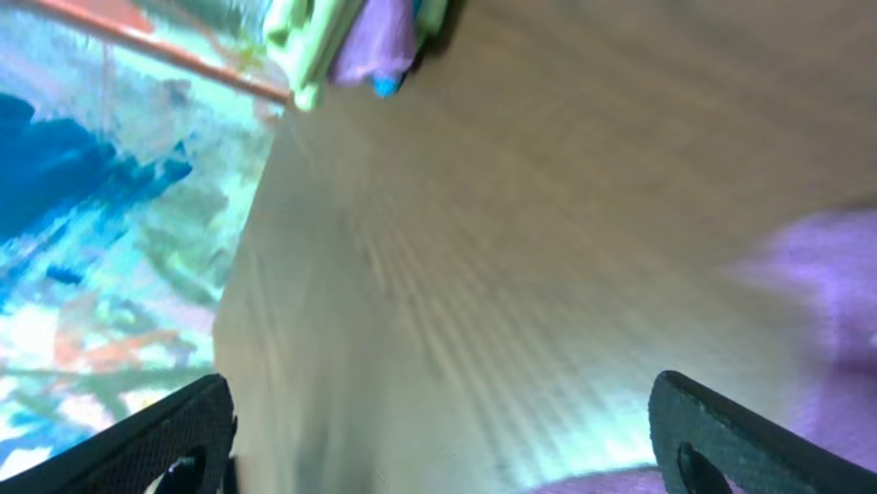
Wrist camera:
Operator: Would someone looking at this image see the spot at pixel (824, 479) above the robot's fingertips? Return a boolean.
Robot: false
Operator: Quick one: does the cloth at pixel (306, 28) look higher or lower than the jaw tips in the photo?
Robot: higher
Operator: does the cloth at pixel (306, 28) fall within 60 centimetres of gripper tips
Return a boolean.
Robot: true
